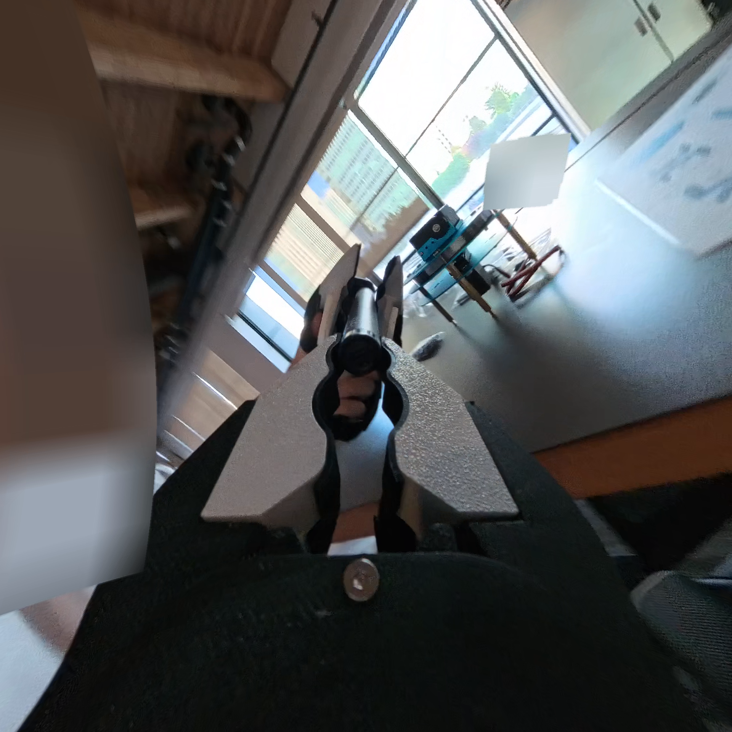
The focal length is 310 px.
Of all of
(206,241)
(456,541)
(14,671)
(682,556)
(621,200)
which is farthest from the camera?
(206,241)

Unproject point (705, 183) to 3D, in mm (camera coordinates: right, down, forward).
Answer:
(192, -103, 173)

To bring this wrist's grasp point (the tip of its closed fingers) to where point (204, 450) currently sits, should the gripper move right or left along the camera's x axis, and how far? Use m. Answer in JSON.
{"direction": "left", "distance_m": 0.039}

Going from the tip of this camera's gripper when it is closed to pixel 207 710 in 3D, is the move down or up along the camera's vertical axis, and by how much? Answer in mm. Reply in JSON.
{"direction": "down", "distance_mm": 56}

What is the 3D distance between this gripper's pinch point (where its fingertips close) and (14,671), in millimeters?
285

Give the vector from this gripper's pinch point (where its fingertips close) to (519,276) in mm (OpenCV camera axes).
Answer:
(136, -65, 116)

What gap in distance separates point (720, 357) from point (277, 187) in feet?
14.106

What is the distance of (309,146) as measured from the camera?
329.6 centimetres

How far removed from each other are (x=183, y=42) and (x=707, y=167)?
3.315 meters

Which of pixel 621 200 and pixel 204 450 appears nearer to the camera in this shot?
pixel 204 450

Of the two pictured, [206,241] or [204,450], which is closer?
[204,450]

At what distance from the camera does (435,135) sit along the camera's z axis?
3.081 m

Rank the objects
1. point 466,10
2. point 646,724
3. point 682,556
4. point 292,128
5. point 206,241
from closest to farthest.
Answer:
point 646,724 → point 682,556 → point 466,10 → point 292,128 → point 206,241

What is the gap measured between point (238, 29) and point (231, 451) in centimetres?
379.2

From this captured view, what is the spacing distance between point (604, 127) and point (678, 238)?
0.569 metres

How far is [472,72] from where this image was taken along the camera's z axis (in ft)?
8.978

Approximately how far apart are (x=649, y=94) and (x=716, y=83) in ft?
0.970

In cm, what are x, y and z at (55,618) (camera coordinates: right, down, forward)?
(-22.3, 18.1, 22.0)

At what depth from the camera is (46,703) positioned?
0.041 m

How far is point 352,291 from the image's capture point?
239 mm

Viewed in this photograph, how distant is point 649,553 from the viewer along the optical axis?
1.949 feet

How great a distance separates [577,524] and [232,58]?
12.450 feet

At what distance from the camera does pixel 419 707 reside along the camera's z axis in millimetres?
38

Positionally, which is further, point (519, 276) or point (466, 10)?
point (466, 10)

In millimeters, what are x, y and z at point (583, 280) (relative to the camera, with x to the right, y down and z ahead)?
(144, -57, 203)

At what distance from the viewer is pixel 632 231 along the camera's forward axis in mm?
201

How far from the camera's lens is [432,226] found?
28.5 centimetres
